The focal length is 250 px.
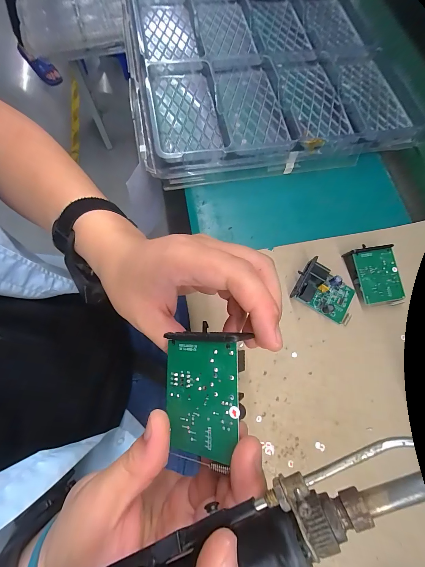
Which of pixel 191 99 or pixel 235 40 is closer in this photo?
pixel 191 99

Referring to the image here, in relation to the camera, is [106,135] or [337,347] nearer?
[337,347]

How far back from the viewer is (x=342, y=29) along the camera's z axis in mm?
449

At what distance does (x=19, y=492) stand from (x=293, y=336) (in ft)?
0.888

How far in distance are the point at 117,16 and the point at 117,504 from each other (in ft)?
4.263

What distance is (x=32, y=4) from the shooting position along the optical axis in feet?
2.961

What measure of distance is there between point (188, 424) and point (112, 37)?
1192mm

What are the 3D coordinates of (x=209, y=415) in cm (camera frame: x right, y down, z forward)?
(-0.2, 7.4, 14.0)

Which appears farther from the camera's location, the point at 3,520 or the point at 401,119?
the point at 401,119

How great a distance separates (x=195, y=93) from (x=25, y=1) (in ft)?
3.573

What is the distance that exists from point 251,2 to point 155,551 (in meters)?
0.687

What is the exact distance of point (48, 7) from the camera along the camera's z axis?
2.959 ft

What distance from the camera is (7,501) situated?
17.0 centimetres

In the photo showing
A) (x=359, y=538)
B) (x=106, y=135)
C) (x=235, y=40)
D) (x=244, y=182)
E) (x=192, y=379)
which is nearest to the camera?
(x=192, y=379)

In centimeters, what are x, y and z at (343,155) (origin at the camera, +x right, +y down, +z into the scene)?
(18.4, -18.0, 35.3)

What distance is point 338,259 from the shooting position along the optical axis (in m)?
0.326

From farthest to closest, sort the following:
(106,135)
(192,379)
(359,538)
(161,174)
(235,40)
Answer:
1. (106,135)
2. (235,40)
3. (161,174)
4. (359,538)
5. (192,379)

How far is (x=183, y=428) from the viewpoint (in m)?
0.148

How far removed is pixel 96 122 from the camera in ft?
3.981

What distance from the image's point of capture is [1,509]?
0.166 metres

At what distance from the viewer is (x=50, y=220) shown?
0.263 m

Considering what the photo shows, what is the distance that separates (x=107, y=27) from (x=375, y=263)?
120.3 centimetres

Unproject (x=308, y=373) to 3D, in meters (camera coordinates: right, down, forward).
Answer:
(0.107, 0.101, 0.279)
